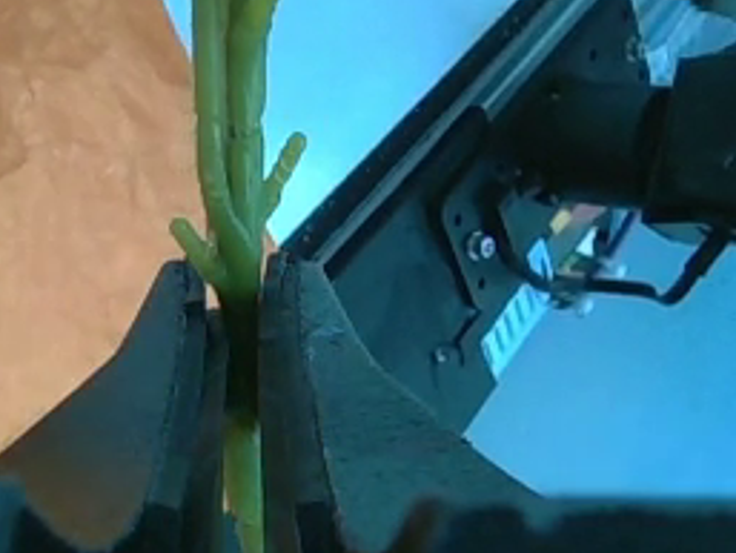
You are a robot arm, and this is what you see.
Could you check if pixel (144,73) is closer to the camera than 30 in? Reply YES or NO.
YES
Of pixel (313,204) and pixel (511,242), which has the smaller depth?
pixel (313,204)
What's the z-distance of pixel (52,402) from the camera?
about 14.9 in
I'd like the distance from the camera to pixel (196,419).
about 3.7 in
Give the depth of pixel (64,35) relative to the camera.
about 14.1 in
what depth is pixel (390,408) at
about 3.7 in
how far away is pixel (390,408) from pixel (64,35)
about 11.6 in
